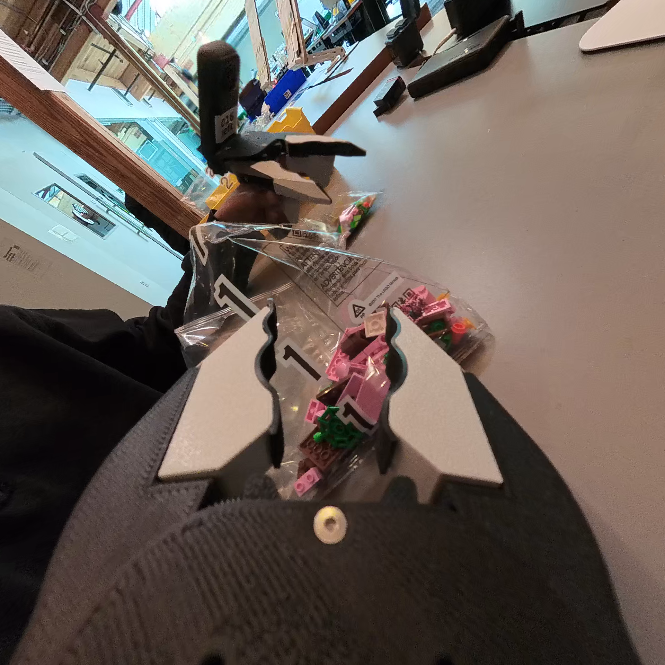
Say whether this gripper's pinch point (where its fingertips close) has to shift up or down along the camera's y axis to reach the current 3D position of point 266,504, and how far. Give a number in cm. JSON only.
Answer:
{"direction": "down", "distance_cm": 4.7}

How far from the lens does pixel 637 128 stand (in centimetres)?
17.5

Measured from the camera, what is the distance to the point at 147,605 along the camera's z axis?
0.041 metres

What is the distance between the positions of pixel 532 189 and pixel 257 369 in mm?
233

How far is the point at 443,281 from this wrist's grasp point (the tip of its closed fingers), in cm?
10.4

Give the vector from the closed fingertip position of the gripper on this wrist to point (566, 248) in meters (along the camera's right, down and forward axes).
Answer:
(0.137, -0.035, 0.011)

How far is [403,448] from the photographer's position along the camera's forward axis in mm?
69

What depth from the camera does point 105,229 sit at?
4160mm

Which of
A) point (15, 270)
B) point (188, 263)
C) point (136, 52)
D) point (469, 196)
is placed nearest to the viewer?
point (469, 196)

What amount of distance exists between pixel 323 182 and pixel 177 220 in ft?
5.852

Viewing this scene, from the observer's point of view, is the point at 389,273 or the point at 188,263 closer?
the point at 389,273

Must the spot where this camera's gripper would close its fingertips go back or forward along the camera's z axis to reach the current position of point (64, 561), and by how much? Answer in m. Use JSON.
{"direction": "back", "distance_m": 0.104}

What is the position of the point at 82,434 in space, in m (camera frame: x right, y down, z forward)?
(-0.243, 0.099, 0.271)

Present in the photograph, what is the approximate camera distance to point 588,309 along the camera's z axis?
14.0cm

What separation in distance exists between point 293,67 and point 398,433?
1.441 m

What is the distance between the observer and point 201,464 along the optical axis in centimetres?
6.3

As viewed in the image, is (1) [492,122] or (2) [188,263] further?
(2) [188,263]

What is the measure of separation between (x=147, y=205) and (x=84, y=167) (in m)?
4.622

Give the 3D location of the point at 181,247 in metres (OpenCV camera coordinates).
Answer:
(-1.159, -0.649, 2.139)

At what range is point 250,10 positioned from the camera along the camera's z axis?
1.778 meters

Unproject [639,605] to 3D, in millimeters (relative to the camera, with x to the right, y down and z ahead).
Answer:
(97, 87, 88)

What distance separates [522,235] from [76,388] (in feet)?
1.422

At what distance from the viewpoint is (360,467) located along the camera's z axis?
173 millimetres

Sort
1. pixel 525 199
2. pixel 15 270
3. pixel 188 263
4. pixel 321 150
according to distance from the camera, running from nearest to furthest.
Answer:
pixel 525 199 → pixel 321 150 → pixel 188 263 → pixel 15 270

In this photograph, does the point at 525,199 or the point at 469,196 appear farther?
the point at 469,196

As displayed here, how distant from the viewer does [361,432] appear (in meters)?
0.164

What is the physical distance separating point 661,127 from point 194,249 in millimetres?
292
